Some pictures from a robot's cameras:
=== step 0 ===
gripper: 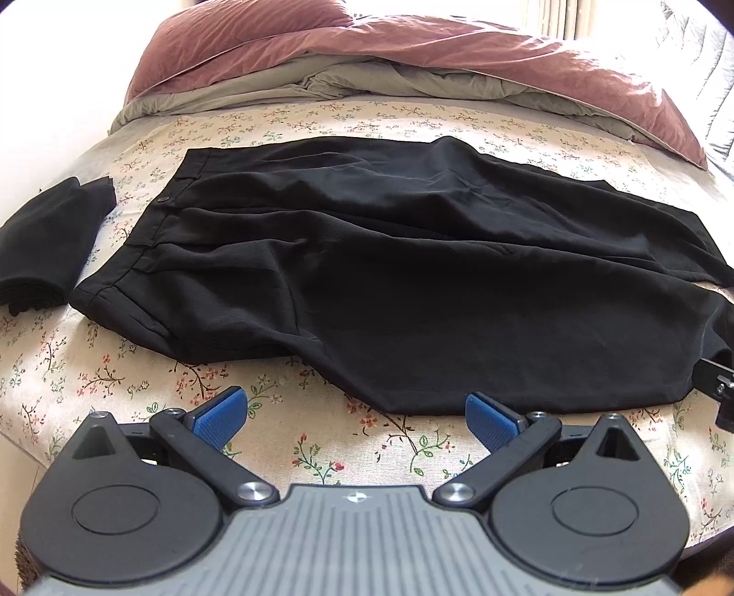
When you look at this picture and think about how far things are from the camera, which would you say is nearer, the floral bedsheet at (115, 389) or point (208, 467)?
Point (208, 467).
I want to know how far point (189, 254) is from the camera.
27.8 centimeters.
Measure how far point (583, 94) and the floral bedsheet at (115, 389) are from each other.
92.2 centimeters.
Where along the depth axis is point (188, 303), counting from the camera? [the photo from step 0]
24.4 centimeters.
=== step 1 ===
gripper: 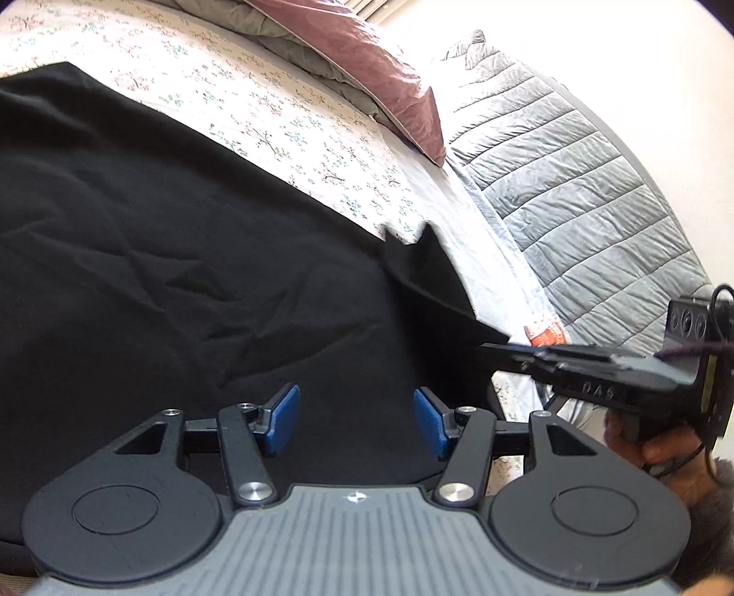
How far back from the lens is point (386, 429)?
20.7 centimeters.
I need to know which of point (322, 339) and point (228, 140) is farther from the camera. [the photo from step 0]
Point (228, 140).
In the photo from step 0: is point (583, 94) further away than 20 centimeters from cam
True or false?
True.
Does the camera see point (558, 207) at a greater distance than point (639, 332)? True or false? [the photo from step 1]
True.
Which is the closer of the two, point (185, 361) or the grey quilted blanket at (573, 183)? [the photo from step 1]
Point (185, 361).
